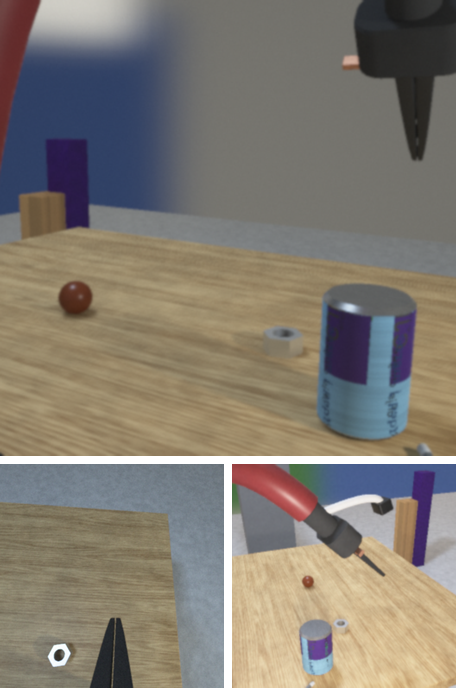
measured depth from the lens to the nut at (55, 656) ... 311 mm.
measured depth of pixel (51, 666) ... 314 mm.
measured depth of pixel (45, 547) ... 424 mm.
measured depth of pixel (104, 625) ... 338 mm.
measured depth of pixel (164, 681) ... 290 mm.
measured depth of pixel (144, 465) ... 1653 mm.
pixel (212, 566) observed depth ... 1148 mm.
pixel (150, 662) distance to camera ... 305 mm.
